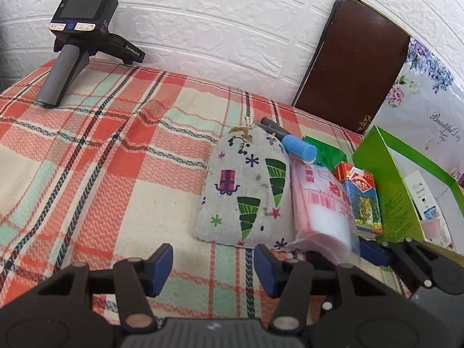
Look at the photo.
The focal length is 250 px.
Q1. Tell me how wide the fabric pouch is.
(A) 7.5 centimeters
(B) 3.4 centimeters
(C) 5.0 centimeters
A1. A

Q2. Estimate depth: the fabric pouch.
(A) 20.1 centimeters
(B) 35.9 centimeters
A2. A

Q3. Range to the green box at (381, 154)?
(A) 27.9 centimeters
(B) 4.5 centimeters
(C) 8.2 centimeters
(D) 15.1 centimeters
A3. A

